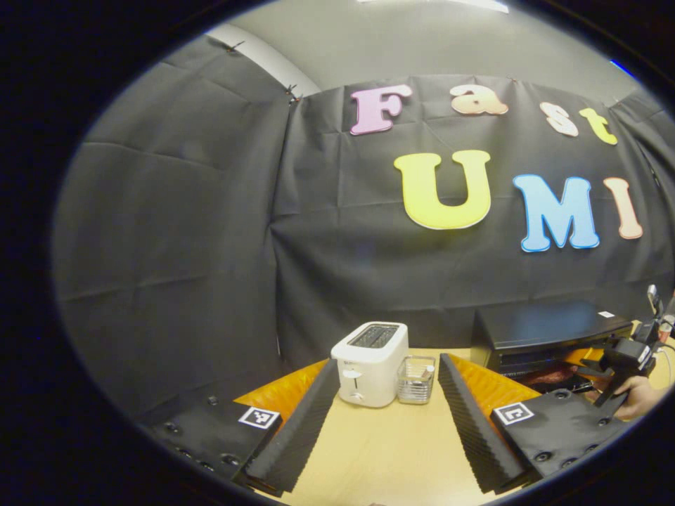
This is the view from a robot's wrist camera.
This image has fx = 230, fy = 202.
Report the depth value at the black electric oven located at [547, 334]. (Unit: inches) From where the picture was taken, the black electric oven located at [547, 334] is about 10.8 inches away.
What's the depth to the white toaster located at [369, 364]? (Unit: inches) The z-distance from the camera to the white toaster located at [369, 364] is 16.5 inches.
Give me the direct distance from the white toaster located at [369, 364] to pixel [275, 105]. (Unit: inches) The actual distance between the white toaster located at [369, 364] and pixel [275, 105] is close to 55.4 inches.
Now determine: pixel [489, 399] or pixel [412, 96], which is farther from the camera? Of the pair pixel [489, 399] and pixel [412, 96], the one farther out is pixel [412, 96].
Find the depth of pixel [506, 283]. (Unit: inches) The z-distance from the camera to pixel [506, 283] is 23.7 inches.
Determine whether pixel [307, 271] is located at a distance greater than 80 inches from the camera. nope
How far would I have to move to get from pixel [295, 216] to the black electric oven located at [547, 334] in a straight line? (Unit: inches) The black electric oven located at [547, 334] lies at a distance from pixel [295, 216] of about 37.7 inches.
